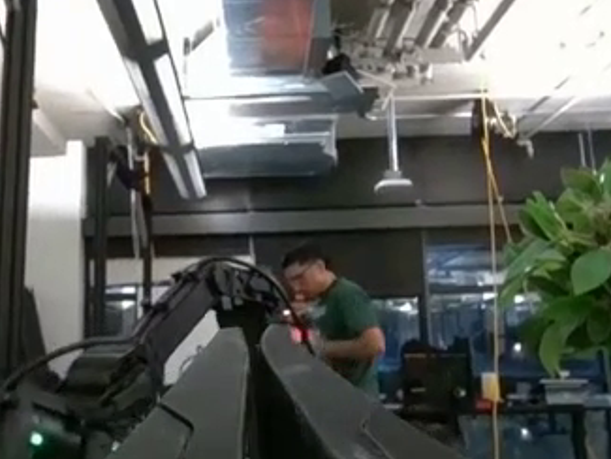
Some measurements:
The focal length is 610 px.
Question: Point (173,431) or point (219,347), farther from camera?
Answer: point (219,347)

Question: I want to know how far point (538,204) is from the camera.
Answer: ~54.2 cm

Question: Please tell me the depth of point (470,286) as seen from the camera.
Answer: ~520.3 cm

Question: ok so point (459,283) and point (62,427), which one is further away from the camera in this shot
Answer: point (459,283)

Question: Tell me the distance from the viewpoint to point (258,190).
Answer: ~522.0 cm

